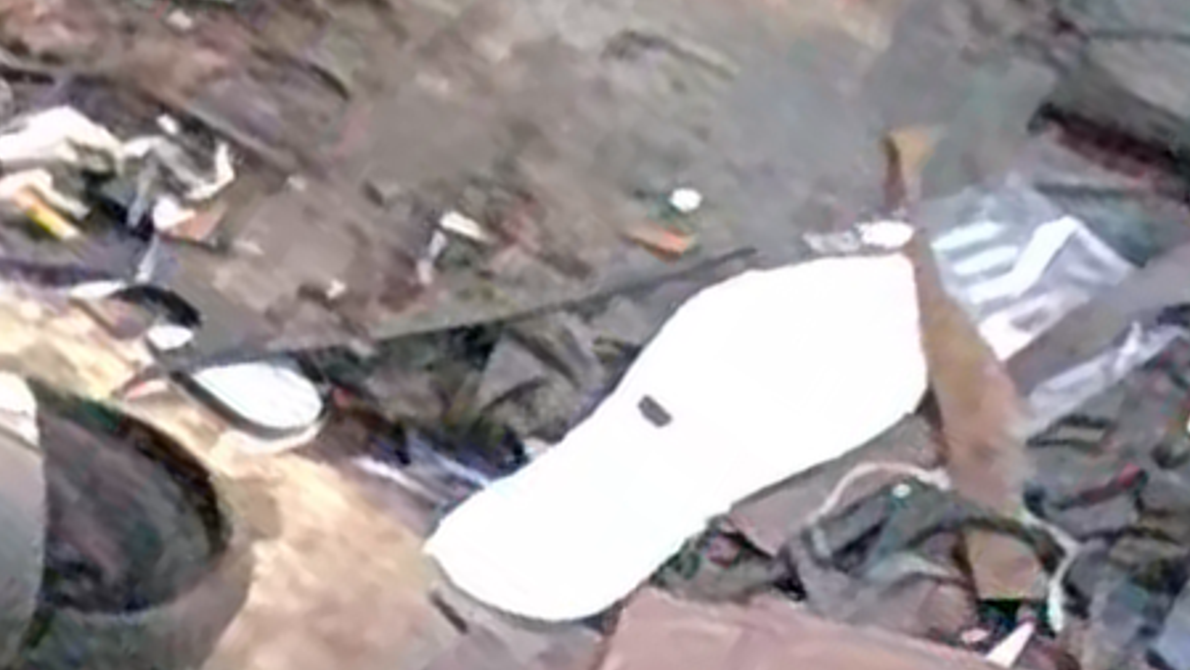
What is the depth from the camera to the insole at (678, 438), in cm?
73.9
